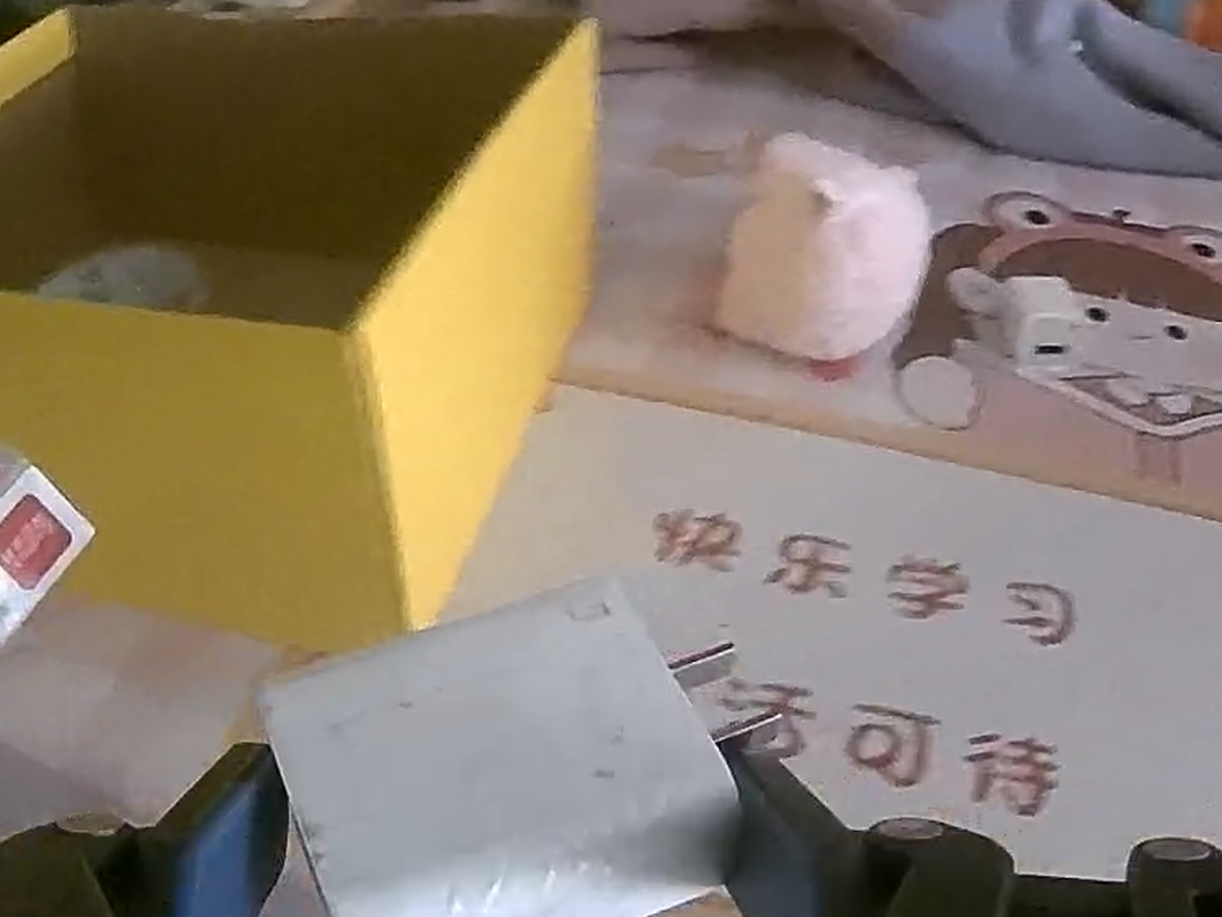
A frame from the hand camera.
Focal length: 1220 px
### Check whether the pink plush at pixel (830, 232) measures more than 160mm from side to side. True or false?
false

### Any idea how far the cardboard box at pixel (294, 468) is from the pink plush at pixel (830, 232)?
211mm

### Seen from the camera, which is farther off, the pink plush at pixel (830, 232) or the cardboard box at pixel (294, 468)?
the pink plush

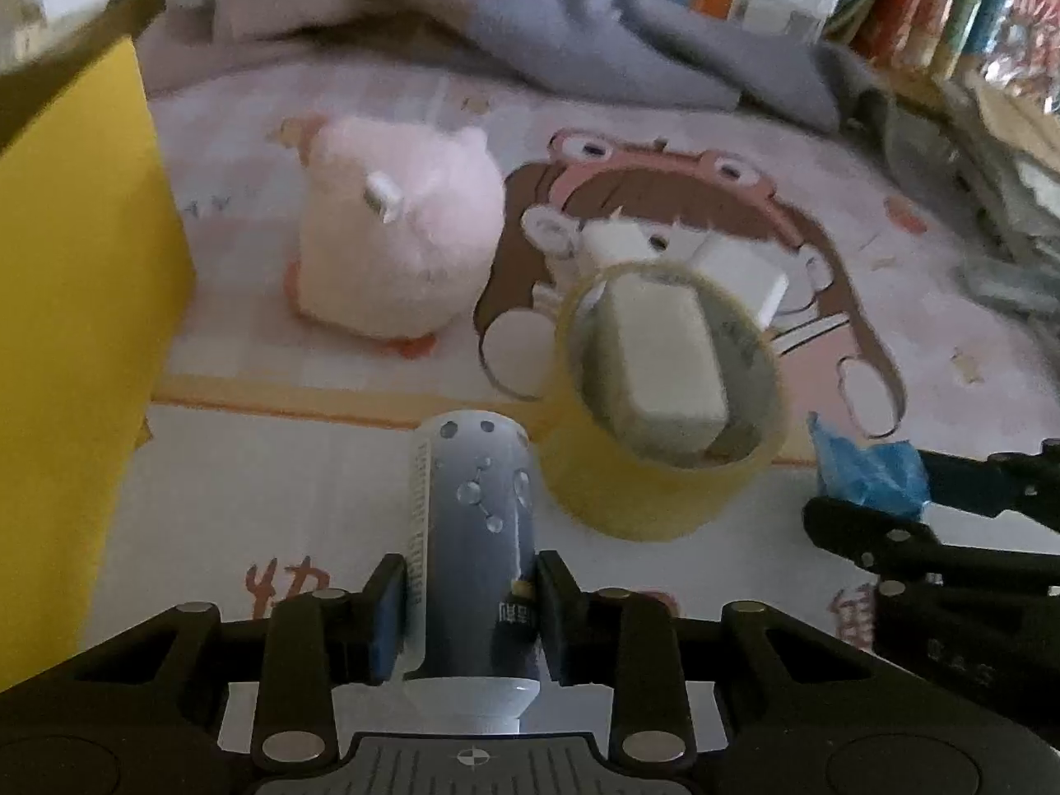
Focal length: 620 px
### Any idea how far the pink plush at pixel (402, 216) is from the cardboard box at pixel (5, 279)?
117mm

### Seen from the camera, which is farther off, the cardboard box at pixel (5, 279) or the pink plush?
the pink plush

